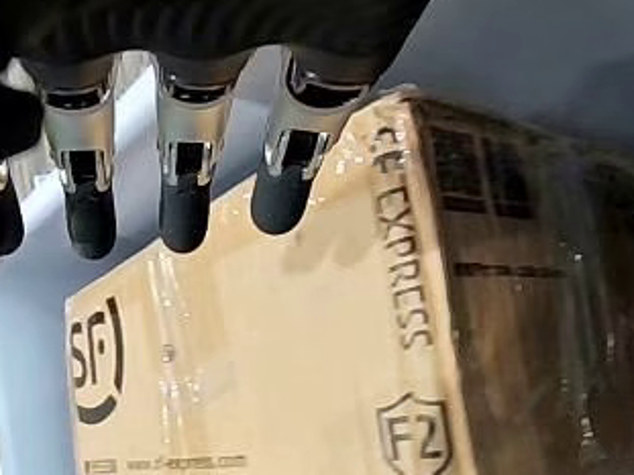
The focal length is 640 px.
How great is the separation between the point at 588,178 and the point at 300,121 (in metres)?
0.209

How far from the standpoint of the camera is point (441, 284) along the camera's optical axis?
231 millimetres

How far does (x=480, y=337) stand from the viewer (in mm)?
238

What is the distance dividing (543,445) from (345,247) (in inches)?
3.88

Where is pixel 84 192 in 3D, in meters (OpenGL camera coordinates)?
(-0.059, 0.013, -0.162)

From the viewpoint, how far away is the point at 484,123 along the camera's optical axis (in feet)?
0.899

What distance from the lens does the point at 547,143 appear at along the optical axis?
0.994 ft

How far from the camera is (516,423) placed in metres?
0.238

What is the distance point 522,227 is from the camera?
27.3 cm

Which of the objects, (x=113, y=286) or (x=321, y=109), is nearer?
(x=321, y=109)

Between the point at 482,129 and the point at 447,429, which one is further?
the point at 482,129

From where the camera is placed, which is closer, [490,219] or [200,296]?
[490,219]

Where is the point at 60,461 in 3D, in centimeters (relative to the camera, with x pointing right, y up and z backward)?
(-16.9, -14.8, -39.2)

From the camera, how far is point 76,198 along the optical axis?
163mm

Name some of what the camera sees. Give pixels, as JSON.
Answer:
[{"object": "taller carton", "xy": [355, 370]}]

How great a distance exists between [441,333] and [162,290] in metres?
0.154

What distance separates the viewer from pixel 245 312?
11.18 inches

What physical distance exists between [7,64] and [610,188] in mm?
306
